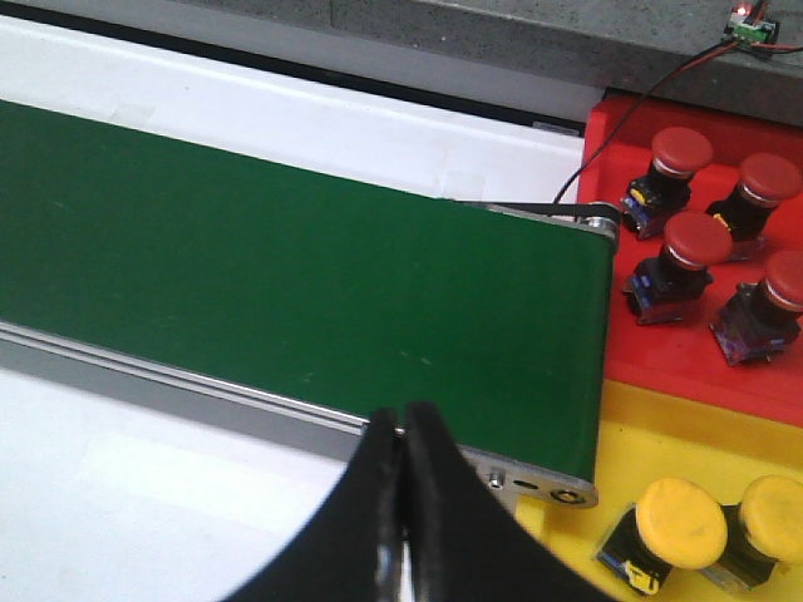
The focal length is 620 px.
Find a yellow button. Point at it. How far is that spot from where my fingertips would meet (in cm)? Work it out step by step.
Where the fingertips would meet: at (413, 456), depth ≈ 11.7 cm
Yellow button: at (679, 519), depth ≈ 26.6 cm
Forward = object depth - fingertip depth = 26.6 - 11.7 = 14.9 cm
Right of the fingertips ≈ 11.7 cm
Down from the fingertips ≈ 6.7 cm
Distance = √(forward² + right² + down²) = √(14.9² + 11.7² + 6.7²) = 20.1 cm
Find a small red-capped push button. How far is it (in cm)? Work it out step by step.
Pixel: (698, 238)
Opposite edges: (674, 216), (719, 261)
Span in pixels = √((719 - 674)² + (261 - 216)²) = 64 px
Real span ≈ 3.6 cm
Depth = focal length × real span / span in pixels = 620 × 3.6 / 64 = 34.9 cm
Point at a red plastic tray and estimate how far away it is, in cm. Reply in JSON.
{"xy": [673, 358], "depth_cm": 39.8}
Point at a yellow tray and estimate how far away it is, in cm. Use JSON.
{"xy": [656, 435], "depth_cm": 36.8}
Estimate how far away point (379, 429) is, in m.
0.10
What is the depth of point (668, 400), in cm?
35.3
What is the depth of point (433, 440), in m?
0.10
